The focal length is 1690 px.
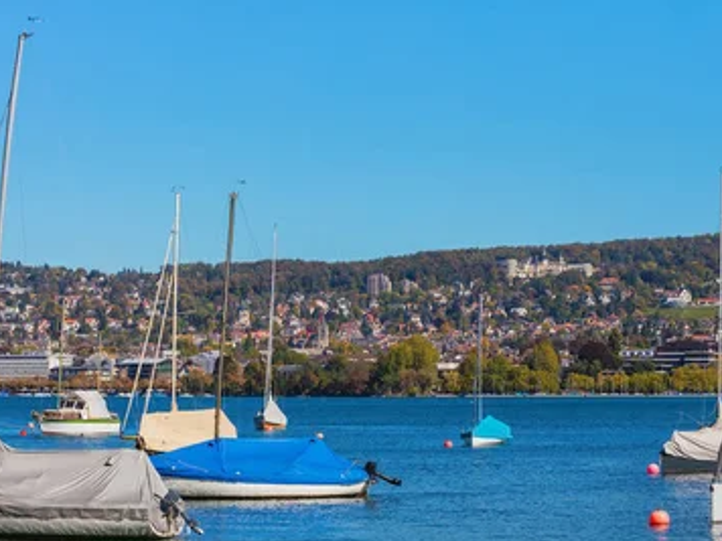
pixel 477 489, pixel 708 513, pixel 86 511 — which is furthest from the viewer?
pixel 477 489

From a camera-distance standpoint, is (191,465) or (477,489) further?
(477,489)

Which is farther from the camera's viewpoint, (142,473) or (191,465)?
(191,465)

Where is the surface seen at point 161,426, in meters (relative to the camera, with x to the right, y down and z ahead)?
(-7.63, 5.97, 64.97)

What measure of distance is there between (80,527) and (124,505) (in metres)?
1.37

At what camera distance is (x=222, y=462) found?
173ft

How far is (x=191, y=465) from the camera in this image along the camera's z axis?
52741mm

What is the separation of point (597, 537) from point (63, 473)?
14532 millimetres

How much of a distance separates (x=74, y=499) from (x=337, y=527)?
352 inches

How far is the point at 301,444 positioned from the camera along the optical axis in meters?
54.1

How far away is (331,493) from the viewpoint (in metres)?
54.6

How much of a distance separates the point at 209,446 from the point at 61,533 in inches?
442

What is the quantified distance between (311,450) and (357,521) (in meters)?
5.01

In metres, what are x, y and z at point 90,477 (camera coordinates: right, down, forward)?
(-6.68, 5.11, 41.99)

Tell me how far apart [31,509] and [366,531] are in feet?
31.9

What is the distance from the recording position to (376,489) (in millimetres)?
62366

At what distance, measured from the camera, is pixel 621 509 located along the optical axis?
54.4m

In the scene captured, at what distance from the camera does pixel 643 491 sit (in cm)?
6209

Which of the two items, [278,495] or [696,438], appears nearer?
[278,495]

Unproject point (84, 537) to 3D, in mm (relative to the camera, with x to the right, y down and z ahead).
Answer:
(-6931, 6709, 42593)

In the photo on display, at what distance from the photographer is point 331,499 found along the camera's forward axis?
5490 centimetres

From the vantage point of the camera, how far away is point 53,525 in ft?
139

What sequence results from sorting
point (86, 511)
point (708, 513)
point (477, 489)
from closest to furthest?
1. point (86, 511)
2. point (708, 513)
3. point (477, 489)
